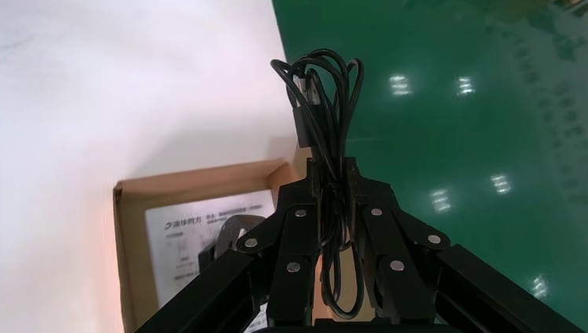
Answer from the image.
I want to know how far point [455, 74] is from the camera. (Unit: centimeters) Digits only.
187.3

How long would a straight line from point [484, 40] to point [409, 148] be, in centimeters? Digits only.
111.2

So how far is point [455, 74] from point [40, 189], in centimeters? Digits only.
199.9

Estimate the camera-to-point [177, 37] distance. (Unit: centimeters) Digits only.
44.4

